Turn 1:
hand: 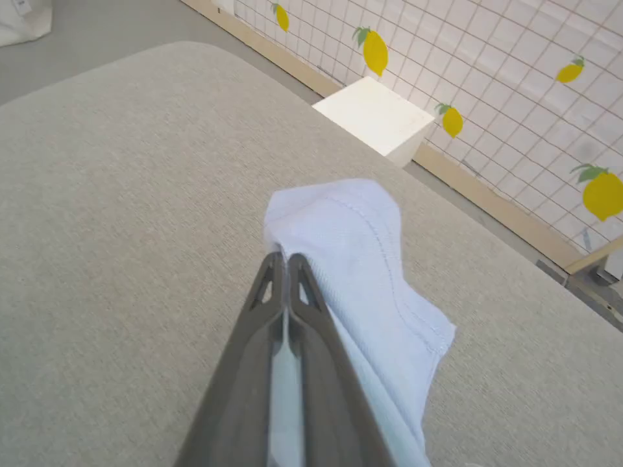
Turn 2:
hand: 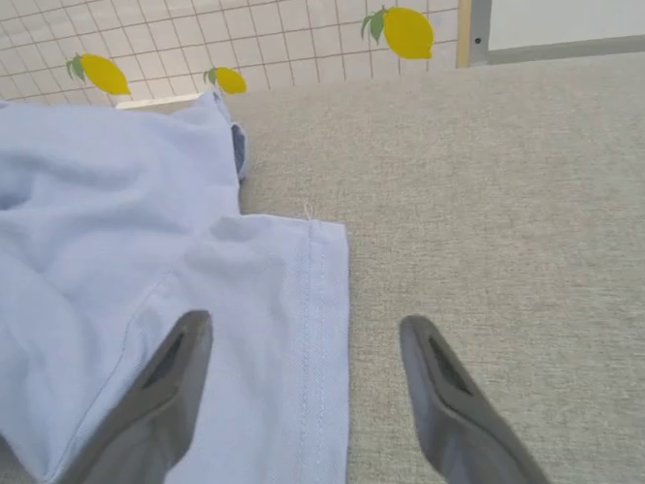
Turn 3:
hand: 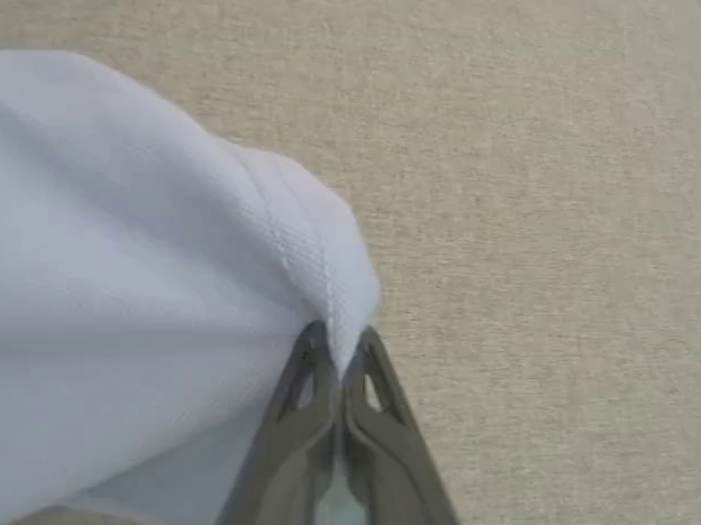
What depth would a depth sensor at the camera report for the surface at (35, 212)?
Its depth is about 13.7 cm.
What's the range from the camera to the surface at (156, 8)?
19.5 cm or so.
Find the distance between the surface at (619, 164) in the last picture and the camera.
It's about 24.7 cm away.
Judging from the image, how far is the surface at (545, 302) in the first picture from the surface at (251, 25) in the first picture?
It comes to 113.2 cm.
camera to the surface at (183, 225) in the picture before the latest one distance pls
It's about 24.3 cm away.
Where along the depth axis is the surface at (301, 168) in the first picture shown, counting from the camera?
Maybe 34.4 cm.
